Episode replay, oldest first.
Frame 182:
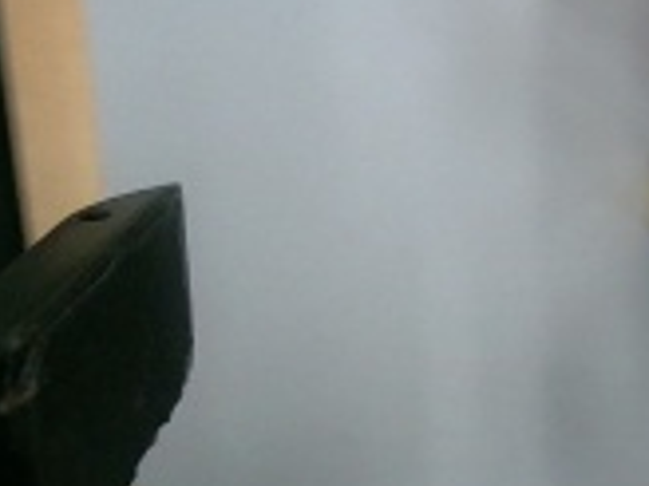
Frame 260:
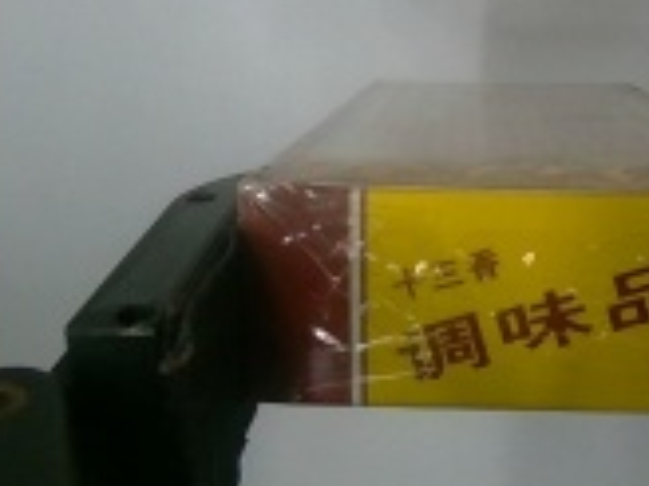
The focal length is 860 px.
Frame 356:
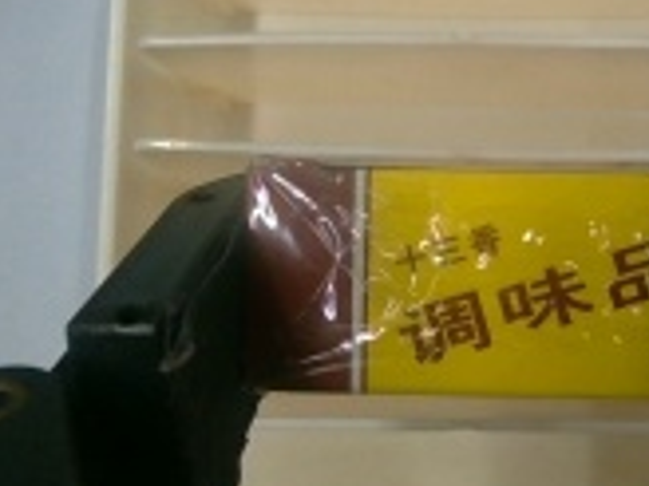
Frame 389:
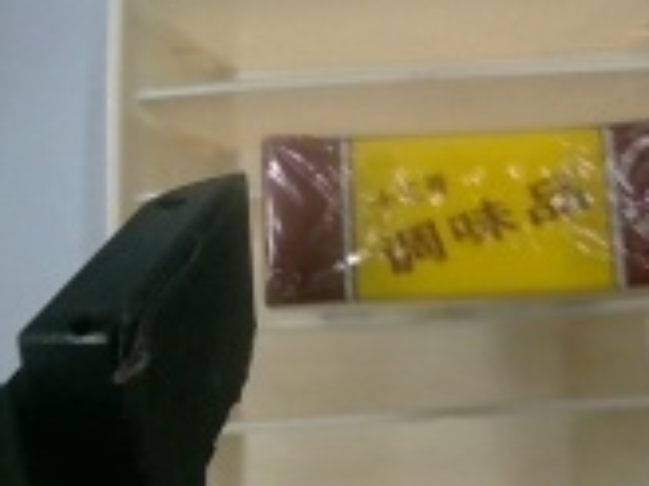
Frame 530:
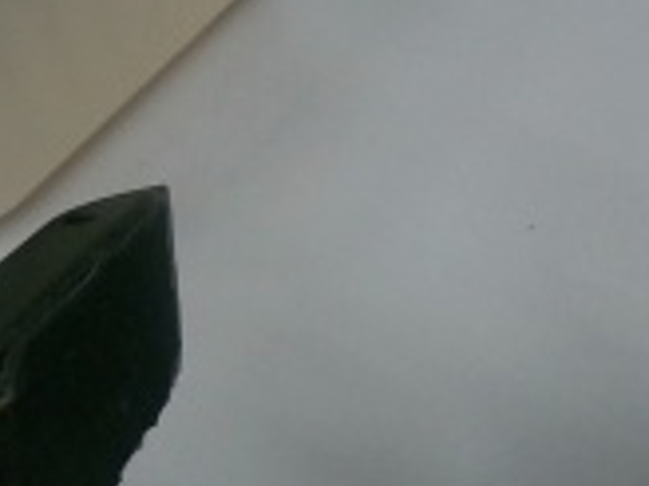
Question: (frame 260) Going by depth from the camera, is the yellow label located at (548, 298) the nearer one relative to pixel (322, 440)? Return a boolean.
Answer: True

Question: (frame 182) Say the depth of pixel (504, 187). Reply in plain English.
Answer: I'd estimate 24.7 cm.

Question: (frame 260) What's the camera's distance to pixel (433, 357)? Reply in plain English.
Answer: I'd say 7.5 cm.

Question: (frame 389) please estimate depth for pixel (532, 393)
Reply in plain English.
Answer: Close to 23.0 cm.

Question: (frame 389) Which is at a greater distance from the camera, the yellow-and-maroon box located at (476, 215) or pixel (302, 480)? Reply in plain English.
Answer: It would be pixel (302, 480).

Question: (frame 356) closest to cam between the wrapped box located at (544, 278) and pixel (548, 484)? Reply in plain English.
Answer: The wrapped box located at (544, 278) sits closer.

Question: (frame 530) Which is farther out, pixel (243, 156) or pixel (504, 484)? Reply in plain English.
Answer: Pixel (243, 156) is further.

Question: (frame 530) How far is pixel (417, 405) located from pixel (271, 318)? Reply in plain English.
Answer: I'd say 3.9 cm.

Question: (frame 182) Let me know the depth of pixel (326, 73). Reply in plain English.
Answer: I'd say 25.0 cm.

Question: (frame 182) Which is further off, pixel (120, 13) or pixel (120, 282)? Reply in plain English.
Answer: Farther: pixel (120, 13)

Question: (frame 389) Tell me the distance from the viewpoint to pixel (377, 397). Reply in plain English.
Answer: Somewhere near 23.5 cm.

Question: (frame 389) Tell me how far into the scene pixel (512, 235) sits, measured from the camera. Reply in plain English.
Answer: It's roughly 11.2 cm from the lens.

